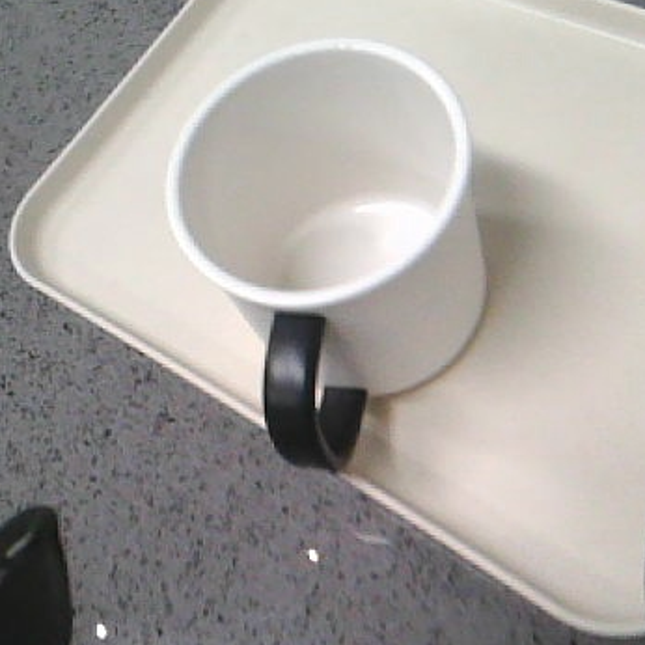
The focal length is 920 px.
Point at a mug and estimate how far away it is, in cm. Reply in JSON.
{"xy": [321, 196], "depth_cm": 35.3}
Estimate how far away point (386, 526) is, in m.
0.311
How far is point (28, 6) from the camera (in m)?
0.476
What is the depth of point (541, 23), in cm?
39.1
